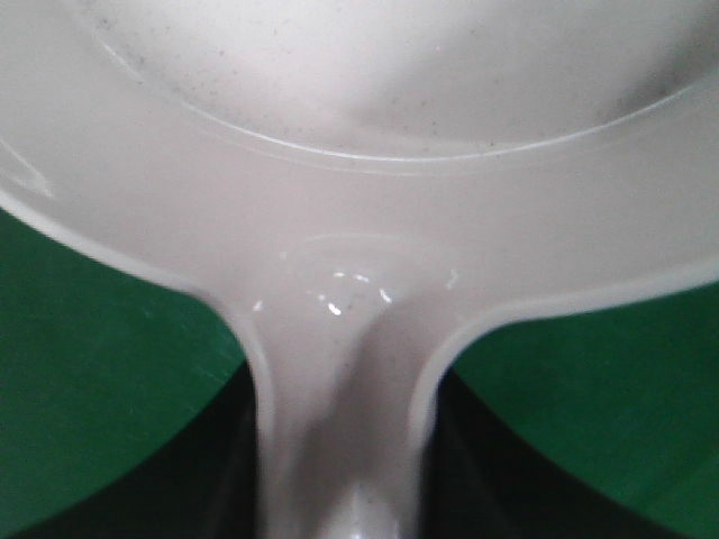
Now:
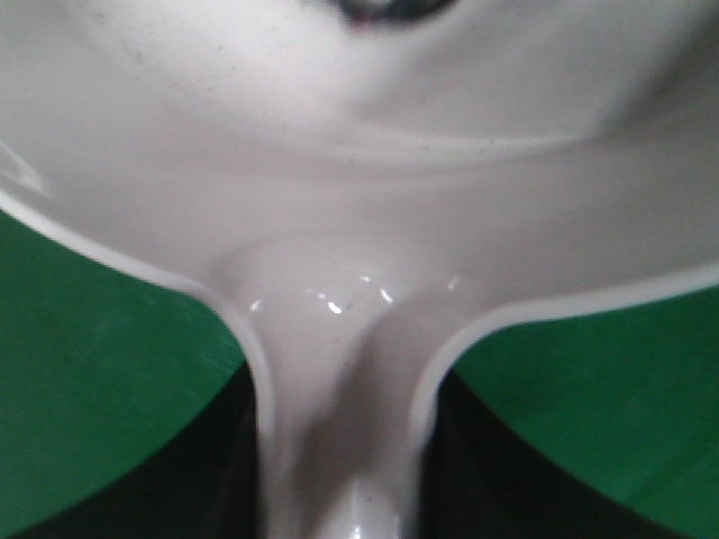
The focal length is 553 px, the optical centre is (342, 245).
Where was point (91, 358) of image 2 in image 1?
[88, 369]
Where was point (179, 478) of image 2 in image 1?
on the gripper
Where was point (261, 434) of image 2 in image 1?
on the gripper
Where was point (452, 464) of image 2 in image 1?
on the gripper
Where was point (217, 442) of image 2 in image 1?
on the gripper
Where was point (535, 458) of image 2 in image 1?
on the gripper
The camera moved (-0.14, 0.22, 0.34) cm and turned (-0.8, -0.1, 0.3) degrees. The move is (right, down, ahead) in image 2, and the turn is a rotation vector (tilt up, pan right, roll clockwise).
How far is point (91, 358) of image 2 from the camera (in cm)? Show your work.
In image 1: (88, 369)
Lens distortion: small
Corrected for the turn = (88, 369) rotated by (0.8, 0.1, -0.3) degrees = (91, 362)
Shift in y = 362 - 358 = 4 px, too small to triangulate
Depth ≈ 21.2 cm
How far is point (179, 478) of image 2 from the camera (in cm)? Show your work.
In image 1: it moves with the camera, so can't triangulate
Depth ≈ 7.3 cm
